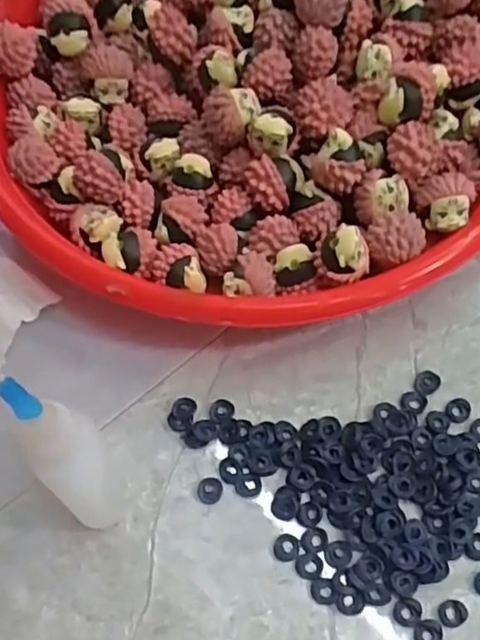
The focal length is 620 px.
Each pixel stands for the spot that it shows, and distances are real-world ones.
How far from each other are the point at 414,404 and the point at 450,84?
0.124 metres

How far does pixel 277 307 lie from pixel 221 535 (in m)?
0.081

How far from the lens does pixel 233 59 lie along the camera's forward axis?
272 mm

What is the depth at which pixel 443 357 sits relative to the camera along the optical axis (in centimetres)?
23.4

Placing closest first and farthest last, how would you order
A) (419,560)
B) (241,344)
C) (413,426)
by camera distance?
1. (419,560)
2. (413,426)
3. (241,344)

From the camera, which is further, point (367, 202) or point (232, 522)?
point (367, 202)

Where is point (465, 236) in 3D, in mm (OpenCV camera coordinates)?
(80, -28, 227)

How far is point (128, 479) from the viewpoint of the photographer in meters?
0.216

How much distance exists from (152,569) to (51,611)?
0.036 metres

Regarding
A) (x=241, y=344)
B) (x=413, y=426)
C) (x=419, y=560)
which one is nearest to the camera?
(x=419, y=560)

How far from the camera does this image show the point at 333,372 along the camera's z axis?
0.232 metres

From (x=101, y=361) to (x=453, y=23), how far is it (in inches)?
7.67

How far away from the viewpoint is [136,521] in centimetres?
20.7

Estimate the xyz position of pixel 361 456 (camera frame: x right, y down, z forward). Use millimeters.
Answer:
(43, 48, 211)

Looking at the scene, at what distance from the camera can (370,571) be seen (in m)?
0.192

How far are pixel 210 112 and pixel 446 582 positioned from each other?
193 mm

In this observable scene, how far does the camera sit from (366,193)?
236mm

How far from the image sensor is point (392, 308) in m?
0.247

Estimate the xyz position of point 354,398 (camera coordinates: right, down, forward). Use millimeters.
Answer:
(42, 30, 227)

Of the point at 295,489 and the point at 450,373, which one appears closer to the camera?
the point at 295,489

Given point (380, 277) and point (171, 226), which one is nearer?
point (380, 277)

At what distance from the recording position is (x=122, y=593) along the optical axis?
19.6cm

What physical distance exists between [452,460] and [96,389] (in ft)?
0.437
